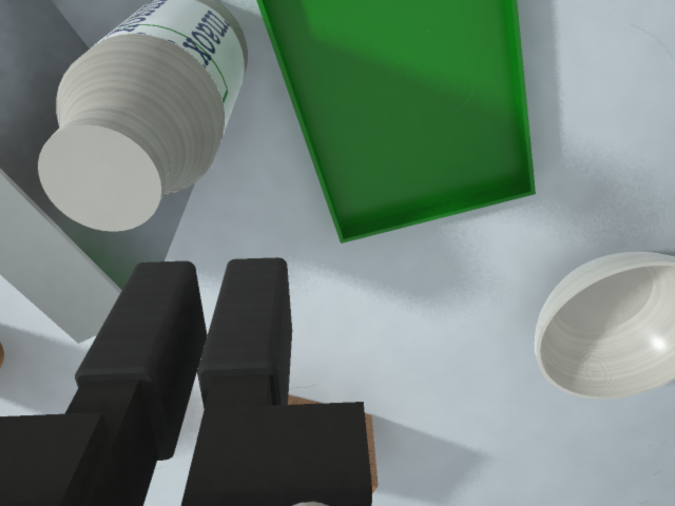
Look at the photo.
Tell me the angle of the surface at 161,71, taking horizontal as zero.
Approximately 65 degrees
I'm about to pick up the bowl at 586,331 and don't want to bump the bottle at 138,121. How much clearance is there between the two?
Approximately 0.18 m
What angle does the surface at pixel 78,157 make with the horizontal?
Approximately 0 degrees
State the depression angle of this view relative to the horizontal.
Approximately 55 degrees
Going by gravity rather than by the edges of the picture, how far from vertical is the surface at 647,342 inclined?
Approximately 37 degrees
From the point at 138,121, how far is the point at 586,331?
Approximately 0.29 m
